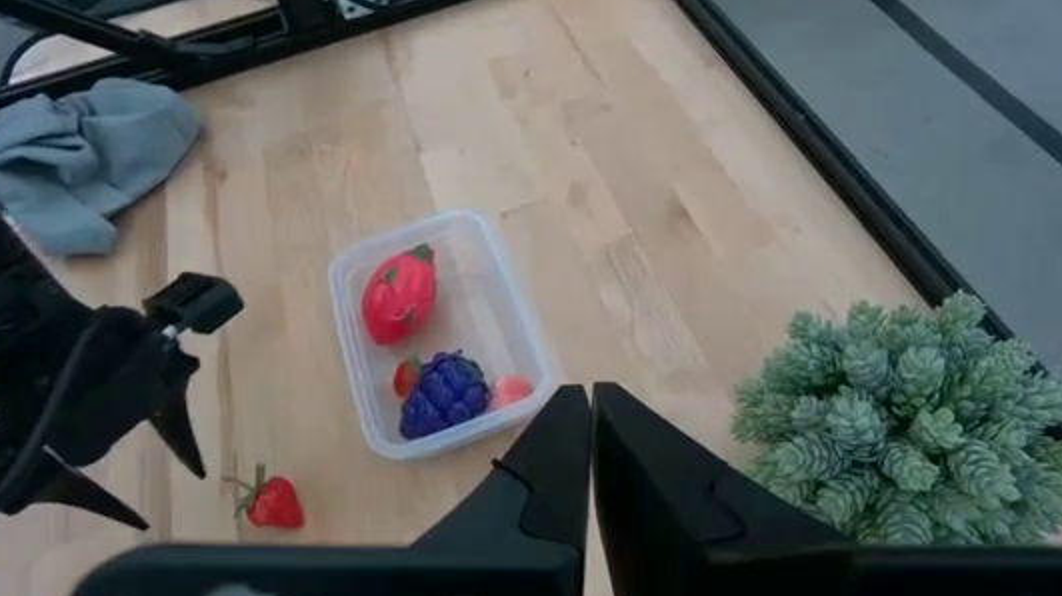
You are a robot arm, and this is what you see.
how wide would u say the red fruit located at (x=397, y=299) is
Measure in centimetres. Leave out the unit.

5.1

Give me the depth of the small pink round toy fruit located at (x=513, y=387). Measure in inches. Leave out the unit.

16.5

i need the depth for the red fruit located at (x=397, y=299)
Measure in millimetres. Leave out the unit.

451

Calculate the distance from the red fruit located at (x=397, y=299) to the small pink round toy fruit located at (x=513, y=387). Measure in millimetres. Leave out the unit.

104

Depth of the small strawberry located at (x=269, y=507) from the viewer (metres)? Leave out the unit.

0.399

